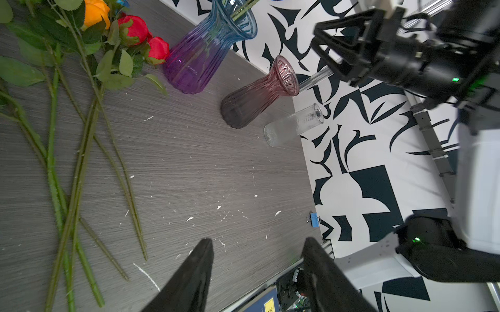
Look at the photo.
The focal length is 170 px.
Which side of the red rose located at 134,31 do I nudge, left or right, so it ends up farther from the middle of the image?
Right
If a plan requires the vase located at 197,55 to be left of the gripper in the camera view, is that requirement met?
Yes
